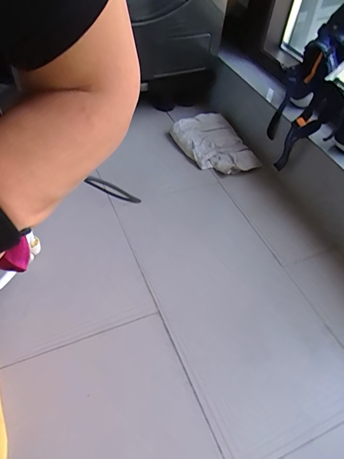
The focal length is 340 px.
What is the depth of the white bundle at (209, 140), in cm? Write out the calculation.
Opposite edges: (168, 132), (261, 165)
True span ≈ 28.8 cm
Apparent span = sqrt((261 - 168)^2 + (165 - 132)^2) = 99 px
Depth = focal length * true span / apparent span = 340 * 28.8 / 99 = 98.9 cm
